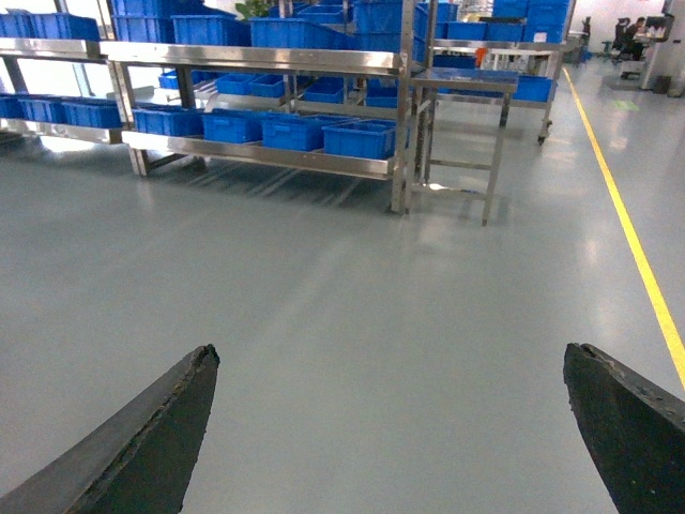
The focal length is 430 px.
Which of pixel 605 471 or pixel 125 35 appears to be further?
pixel 125 35

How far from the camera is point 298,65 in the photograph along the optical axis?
2.229 meters

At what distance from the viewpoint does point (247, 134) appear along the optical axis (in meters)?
2.648

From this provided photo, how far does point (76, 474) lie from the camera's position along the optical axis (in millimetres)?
62

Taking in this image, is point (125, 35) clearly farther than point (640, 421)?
Yes

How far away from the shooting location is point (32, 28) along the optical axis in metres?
2.692

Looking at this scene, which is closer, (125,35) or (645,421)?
(645,421)

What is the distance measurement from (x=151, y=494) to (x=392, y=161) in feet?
8.020

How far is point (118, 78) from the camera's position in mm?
2714

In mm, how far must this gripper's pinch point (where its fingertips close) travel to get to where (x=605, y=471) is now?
49

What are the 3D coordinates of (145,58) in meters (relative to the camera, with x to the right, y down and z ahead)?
(-1.208, -1.227, 2.509)

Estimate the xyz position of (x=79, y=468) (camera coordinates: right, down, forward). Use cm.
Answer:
(-4.0, 3.0, 6.4)

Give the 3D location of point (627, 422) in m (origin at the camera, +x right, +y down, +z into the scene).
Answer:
(0.052, 0.029, 0.080)

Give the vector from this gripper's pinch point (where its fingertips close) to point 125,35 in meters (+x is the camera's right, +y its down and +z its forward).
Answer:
(-1.330, -1.381, 2.407)

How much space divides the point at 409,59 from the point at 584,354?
7.699ft

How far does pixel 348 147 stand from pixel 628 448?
2403 mm

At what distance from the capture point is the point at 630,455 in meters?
0.080

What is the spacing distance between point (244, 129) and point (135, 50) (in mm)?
765

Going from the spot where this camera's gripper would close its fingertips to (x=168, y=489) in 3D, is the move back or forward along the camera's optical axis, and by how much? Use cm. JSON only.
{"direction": "back", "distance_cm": 2.2}

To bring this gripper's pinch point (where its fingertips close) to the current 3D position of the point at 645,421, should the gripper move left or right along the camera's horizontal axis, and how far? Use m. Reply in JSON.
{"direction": "right", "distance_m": 0.043}

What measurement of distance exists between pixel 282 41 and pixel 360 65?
469 mm

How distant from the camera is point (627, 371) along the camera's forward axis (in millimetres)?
89

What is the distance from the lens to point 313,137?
2.526 metres

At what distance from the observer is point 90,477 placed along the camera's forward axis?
62 millimetres

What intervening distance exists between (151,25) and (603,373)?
294.8 centimetres
